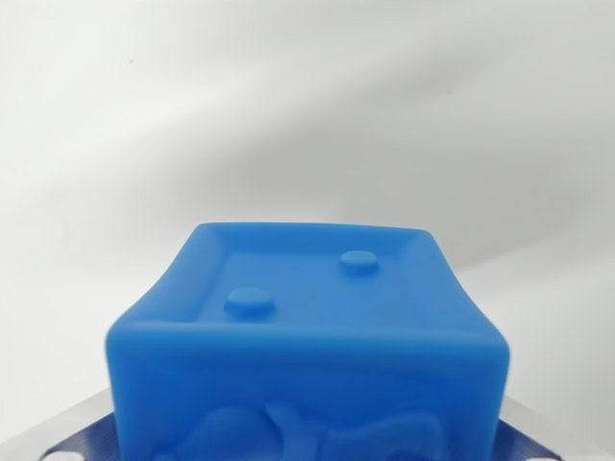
Of the spot at pixel (190, 332) and the spot at pixel (98, 222), nearest the camera position is the spot at pixel (190, 332).
In camera coordinates, the spot at pixel (141, 171) has a depth of 0.18 metres.
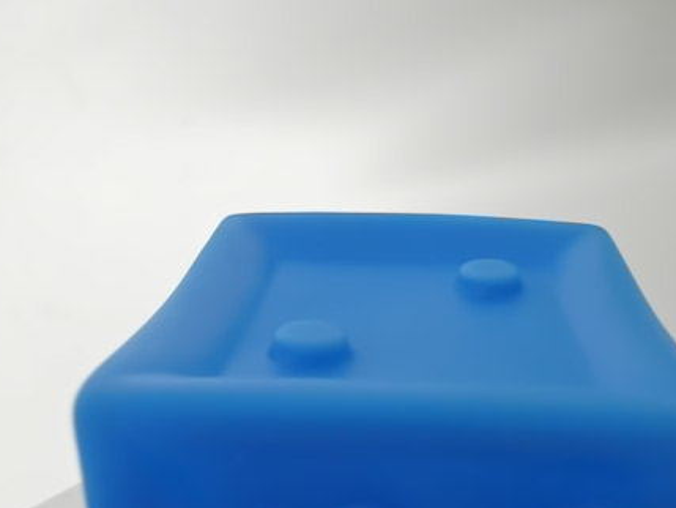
Of the spot at pixel (323, 264) and the spot at pixel (555, 37), nearest the camera position is the spot at pixel (323, 264).
In camera coordinates, the spot at pixel (476, 243) has a depth of 0.10 metres.
